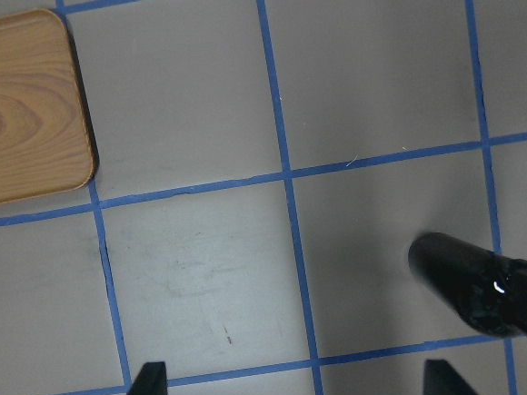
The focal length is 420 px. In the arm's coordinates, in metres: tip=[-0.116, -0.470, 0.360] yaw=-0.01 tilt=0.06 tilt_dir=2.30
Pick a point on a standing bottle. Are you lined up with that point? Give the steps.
Standing bottle: pixel (480, 285)
Spot straight below the gripper: (281, 247)
Gap right in the image ≈ 0.166 m
Gap up in the image ≈ -0.011 m
Image right, in the arm's axes = (cos(yaw), sin(yaw)) = (cos(-0.01), sin(-0.01)) = (1.000, -0.010)
Image up, in the arm's axes = (-sin(yaw), cos(yaw)) = (0.010, 1.000)
Move = gap right × image right + gap up × image up = 0.166 × (1.000, -0.010) + (-0.011) × (0.010, 1.000) = (0.166, -0.013) m
Goal = tip + move = (-0.116, -0.470) + (0.166, -0.013) = (0.050, -0.483) m
Distance to move = √(0.166² + (-0.013)²) = 0.167 m
Lined up (within 0.02 m)? 0.167 ≥ 0.02, so no
